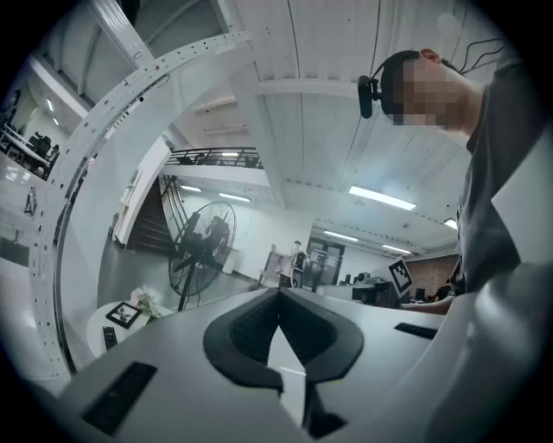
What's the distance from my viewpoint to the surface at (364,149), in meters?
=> 1.512
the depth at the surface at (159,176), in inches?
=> 151.6
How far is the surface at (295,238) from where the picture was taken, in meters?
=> 3.639
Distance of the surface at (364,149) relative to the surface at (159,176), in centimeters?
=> 621.4
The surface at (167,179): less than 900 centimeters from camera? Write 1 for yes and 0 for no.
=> 1
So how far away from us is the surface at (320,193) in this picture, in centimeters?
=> 281.3
